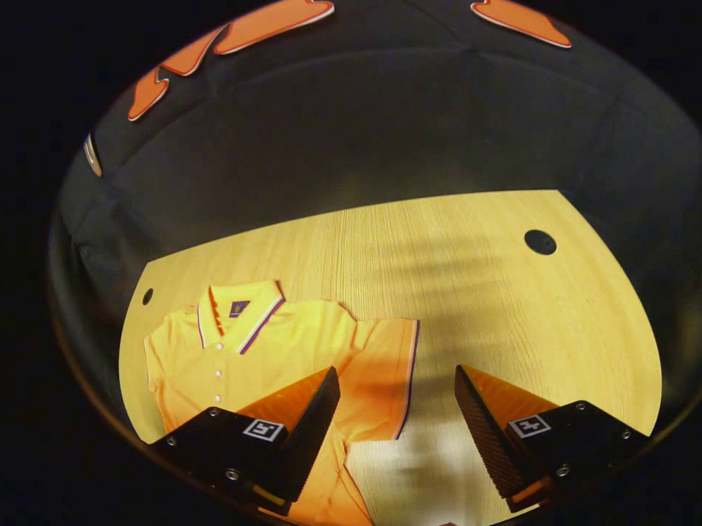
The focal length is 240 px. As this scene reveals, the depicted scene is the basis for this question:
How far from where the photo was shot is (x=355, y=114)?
23.7 centimetres

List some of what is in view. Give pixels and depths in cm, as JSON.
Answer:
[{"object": "wooden table", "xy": [477, 293], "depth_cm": 24.1}, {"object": "orange polo shirt", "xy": [265, 350], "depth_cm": 25.6}]

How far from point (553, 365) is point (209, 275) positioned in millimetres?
554

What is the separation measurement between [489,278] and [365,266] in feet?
0.531

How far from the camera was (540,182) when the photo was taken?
304 millimetres

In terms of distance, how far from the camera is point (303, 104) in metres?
0.220

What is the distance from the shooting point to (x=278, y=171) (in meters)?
0.322

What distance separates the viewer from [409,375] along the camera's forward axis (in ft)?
0.663

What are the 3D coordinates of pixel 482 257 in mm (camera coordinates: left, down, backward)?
(-172, -9, -271)

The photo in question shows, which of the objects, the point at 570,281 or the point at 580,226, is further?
the point at 580,226

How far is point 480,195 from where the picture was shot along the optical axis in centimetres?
35.3

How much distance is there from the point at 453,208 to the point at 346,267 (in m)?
0.205

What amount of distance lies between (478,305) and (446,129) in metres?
0.261

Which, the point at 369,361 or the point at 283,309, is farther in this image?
the point at 283,309

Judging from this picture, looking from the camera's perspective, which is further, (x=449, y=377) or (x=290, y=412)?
(x=449, y=377)

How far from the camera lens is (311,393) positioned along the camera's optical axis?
11.0 cm

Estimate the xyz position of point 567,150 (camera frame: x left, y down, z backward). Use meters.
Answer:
(-0.346, -0.226, -0.216)

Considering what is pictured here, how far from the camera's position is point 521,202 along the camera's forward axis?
0.319 meters
